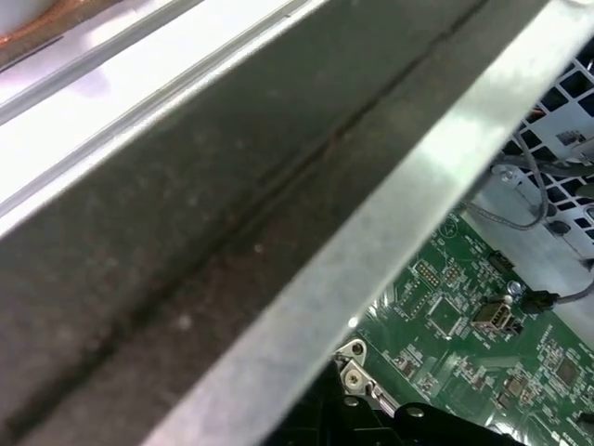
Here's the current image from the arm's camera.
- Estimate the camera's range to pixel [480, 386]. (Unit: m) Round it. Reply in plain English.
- From where the picture was taken, pixel [480, 386] is about 0.19 meters away.
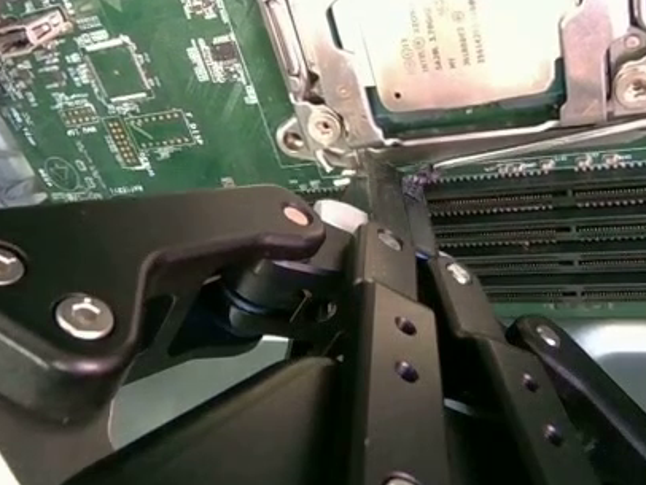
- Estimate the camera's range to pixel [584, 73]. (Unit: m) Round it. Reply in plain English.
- From where the picture was taken, pixel [584, 73] is about 0.12 meters away.
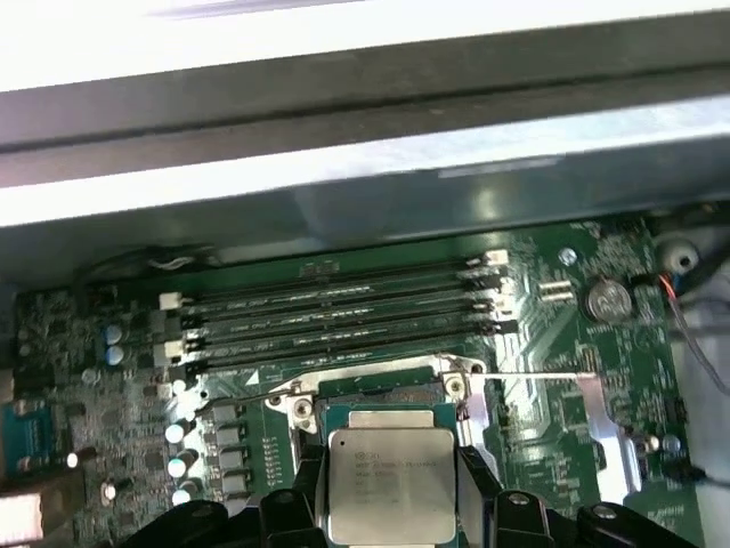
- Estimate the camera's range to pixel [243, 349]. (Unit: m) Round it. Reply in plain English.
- From where the picture was taken, pixel [243, 349] is about 0.21 meters away.
